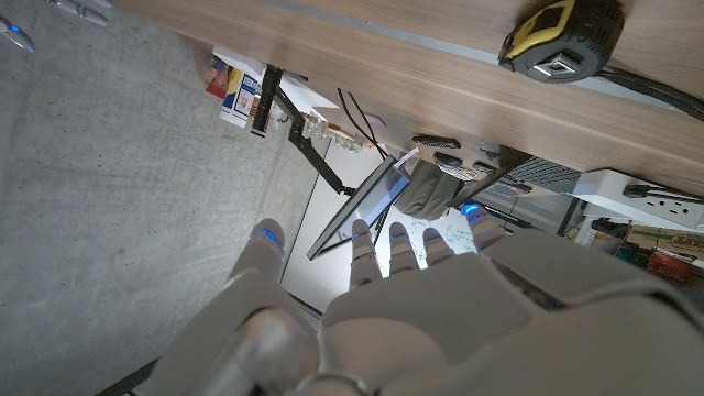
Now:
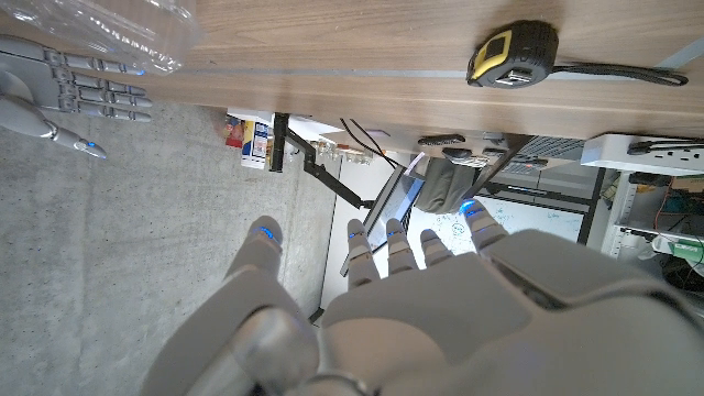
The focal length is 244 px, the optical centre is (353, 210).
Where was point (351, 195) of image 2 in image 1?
[333, 177]
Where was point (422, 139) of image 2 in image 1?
[417, 136]
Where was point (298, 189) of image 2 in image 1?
[279, 161]
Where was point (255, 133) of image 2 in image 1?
[242, 86]
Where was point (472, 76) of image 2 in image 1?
[507, 54]
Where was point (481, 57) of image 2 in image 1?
[525, 31]
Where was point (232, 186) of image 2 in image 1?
[206, 138]
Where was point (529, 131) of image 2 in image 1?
[530, 149]
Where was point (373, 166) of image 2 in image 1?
[360, 156]
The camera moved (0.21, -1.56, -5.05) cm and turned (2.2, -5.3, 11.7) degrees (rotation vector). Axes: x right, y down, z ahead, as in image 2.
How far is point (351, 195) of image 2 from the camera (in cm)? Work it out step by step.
Match in image 1: (333, 177)
Lens distortion: small
Corrected for the turn = (333, 177) rotated by (-2.2, 5.3, -11.7) degrees = (350, 189)
Shift in y = 189 - 195 = -6 px, too small to triangulate
Depth ~ 105.7 cm
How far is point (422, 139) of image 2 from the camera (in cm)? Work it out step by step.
Match in image 1: (417, 136)
Lens distortion: small
Corrected for the turn = (417, 136) rotated by (-2.2, 5.3, -11.7) degrees = (425, 130)
Shift in y = 130 - 139 = -9 px, too small to triangulate
Depth ~ 88.3 cm
